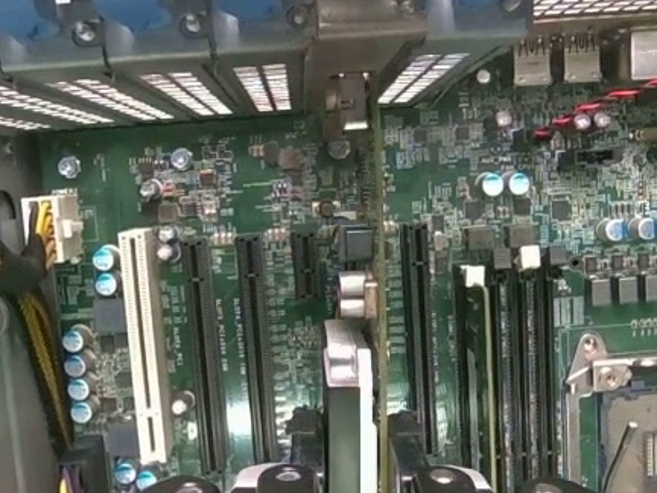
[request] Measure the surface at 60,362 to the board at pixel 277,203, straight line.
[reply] 0.101 meters.
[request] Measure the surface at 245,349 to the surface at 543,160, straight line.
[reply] 0.134 meters.
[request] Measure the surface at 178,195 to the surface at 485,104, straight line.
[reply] 0.120 meters.
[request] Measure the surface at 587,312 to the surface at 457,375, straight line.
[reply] 0.056 meters.
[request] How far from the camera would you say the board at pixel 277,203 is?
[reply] 0.226 meters.
